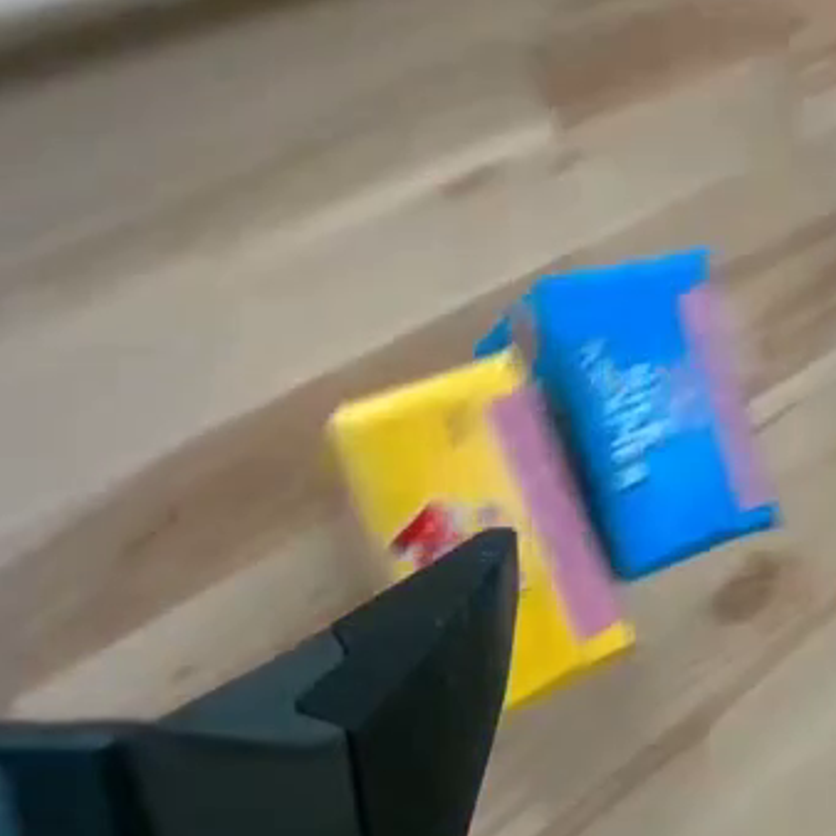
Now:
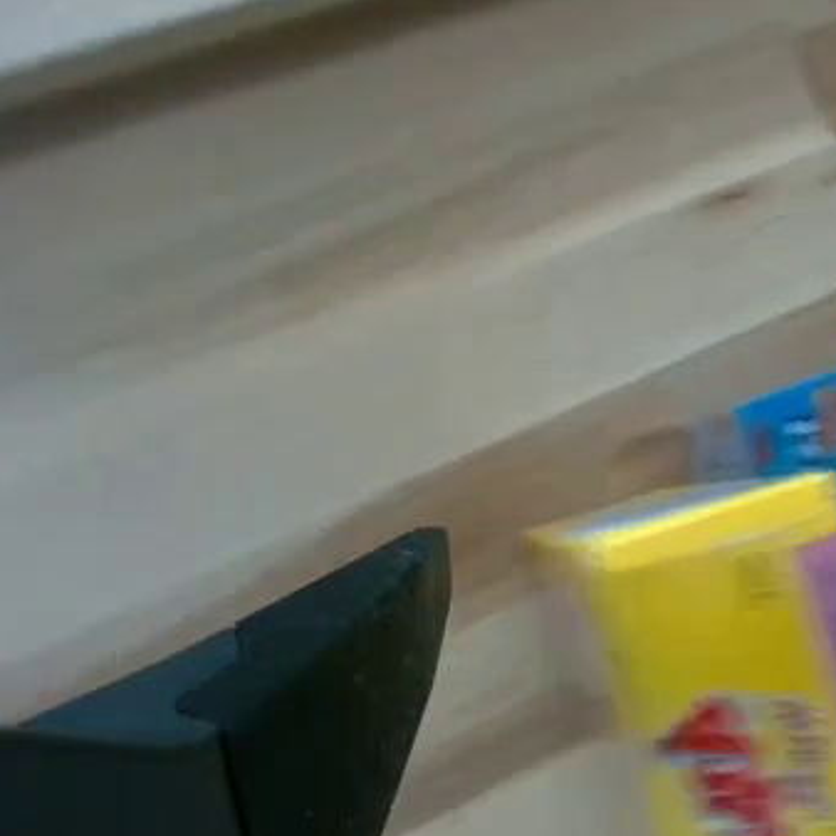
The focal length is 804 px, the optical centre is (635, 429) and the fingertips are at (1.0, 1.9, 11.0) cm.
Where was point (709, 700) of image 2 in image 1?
[426, 504]
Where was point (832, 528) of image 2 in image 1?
[507, 389]
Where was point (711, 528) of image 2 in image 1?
[421, 397]
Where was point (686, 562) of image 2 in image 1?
[403, 420]
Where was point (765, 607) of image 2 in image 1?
[462, 441]
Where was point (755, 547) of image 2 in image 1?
[453, 406]
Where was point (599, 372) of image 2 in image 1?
[367, 332]
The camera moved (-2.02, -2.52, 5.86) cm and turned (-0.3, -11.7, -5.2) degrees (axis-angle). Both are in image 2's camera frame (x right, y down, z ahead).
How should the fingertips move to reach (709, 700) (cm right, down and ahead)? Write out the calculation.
Match in image 1: (426, 504)
Lens distortion: small
Corrected for the turn = (426, 504) rotated by (0.3, 11.7, 5.2) degrees = (589, 486)
Shift in y = 486 − 700 = -214 px
Pixels from centre = 486 − 429 = 57 px
Depth = (focal length × move down − pixels from centre × move ahead) / shift = (804 × (-2.52) − 57 × 5.86) / (-214) = (-2026.08 − 334.02) / (-214) = -2360.1 / (-214) = 11.0 cm
Right of the camera = (x − centre x) × depth / focal length = (709 − 635) × 11.0 / 804 = 1.0 cm
Down from the camera = (y − centre y) × depth / focal length = (700 − 429) × 11.0 / 804 = 3.7 cm
Offset = (right, down, depth) − fingertips = (1.0, 3.7, 11.0) − (1.0, 1.9, 11.0) = (0.0, 1.8, 0.0) cm
Would closing now pinch that exact spot? maybe
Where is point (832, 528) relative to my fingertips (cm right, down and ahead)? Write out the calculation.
Match in image 1: (507, 389)
Lens distortion: small
Corrected for the turn = (507, 389) rotated by (0.3, 11.7, 5.2) degrees = (676, 381)
Shift in x = 676 − 832 = -156 px
Pixels from centre = 676 − 635 = 41 px
Depth = (focal length × move right − pixels from centre × move ahead) / shift = (804 × (-2.02) − 41 × 5.86) / (-156) = (-1624.08 − 240.26) / (-156) = -1864.34 / (-156) = 12.0 cm
Right of the camera = (x − centre x) × depth / focal length = (832 − 635) × 12.0 / 804 = 2.9 cm
Down from the camera = (y − centre y) × depth / focal length = (528 − 429) × 12.0 / 804 = 1.5 cm
Offset = (right, down, depth) − fingertips = (2.9, 1.5, 12.0) − (1.0, 1.9, 11.0) = (1.9, -0.4, 1.0) cm
Would closing now pinch that exact spot? maybe
